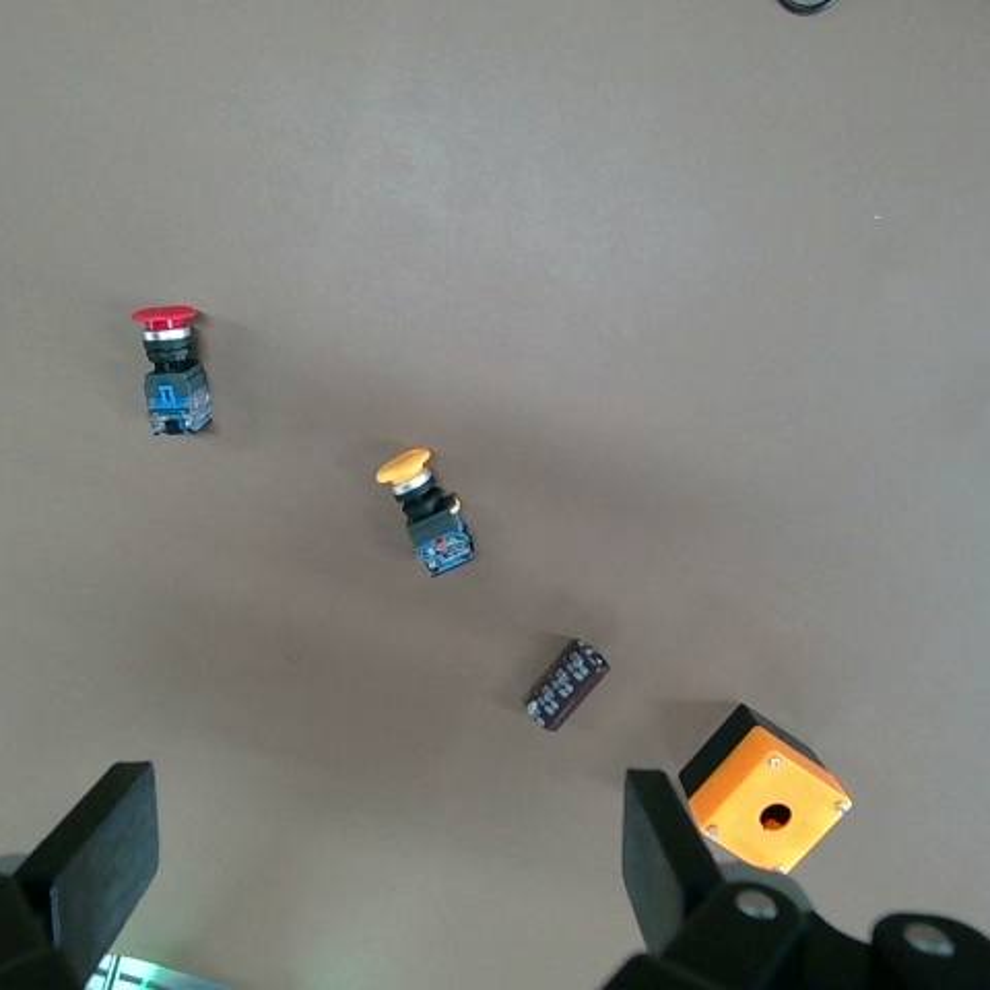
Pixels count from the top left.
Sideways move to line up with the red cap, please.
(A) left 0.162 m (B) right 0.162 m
A
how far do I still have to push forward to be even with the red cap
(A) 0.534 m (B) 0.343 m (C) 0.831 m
B
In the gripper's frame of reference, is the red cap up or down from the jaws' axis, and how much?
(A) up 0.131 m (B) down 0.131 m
A
